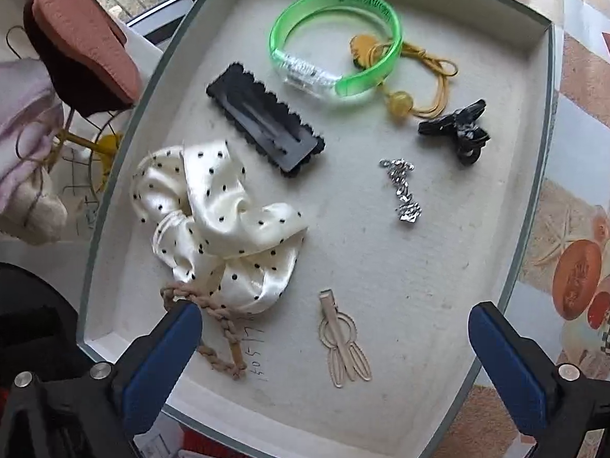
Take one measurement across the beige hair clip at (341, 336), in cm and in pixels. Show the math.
Physical size ≈ 2.0 cm
Edges: (321, 342), (357, 332)
Apparent size = sqrt((357 - 321)^2 + (342 - 332)^2) = 37 px
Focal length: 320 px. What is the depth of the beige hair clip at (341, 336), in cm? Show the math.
Depth = focal length * physical size / apparent size = 320 * 2.0 / 37 = 17.3 cm
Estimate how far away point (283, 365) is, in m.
0.161
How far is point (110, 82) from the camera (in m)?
0.322
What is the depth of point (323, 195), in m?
0.167
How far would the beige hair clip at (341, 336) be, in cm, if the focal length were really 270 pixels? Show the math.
Depth = focal length * physical size / apparent size = 270 * 2.0 / 37 = 14.6 cm
